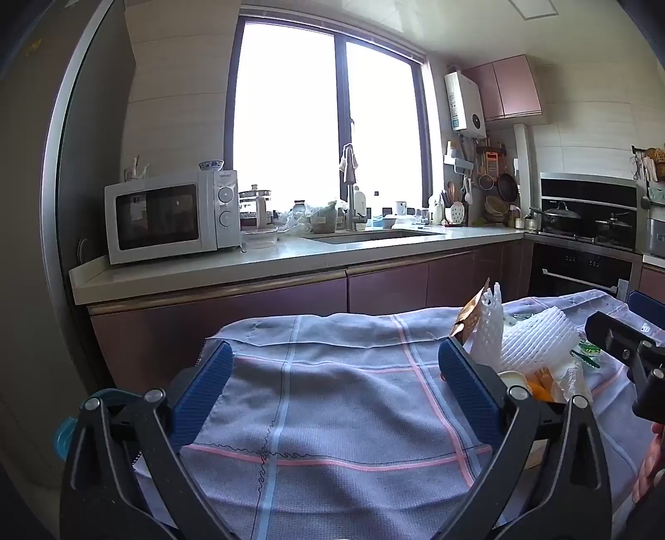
1. Relative to the point at (160, 348), how far back does the point at (353, 263) sit?
approx. 226 mm
2. Need depth of the point at (410, 207) from the camera.
approx. 1617 mm
3. Guess how far the point at (165, 195) is from the lens.
approx. 604 mm
